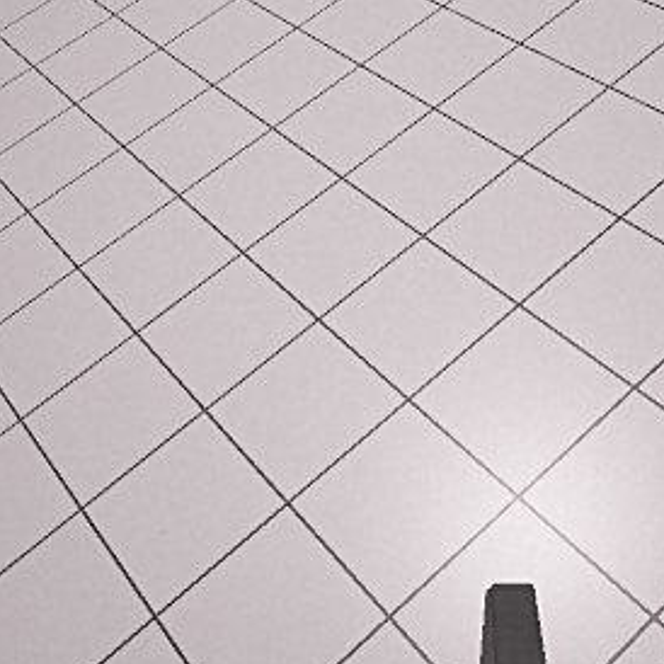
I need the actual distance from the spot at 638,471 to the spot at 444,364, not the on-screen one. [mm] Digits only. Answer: 58
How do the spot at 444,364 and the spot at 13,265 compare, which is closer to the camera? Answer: spot at 444,364
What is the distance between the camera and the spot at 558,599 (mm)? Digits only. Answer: 157
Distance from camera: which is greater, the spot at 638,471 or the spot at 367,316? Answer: spot at 367,316
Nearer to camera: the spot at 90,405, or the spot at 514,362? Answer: spot at 514,362
